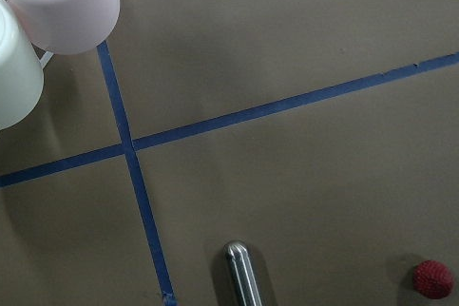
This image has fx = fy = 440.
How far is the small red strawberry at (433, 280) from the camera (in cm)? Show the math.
True size: about 3.0 cm
Edge pixels: (433, 260), (433, 298)
Size in pixels = 298 - 260 = 38 px
Depth = focal length * true size / size in pixels = 440 * 3.0 / 38 = 34.7 cm
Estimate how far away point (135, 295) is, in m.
0.379
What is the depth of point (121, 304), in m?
0.378
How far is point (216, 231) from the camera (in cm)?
38.2
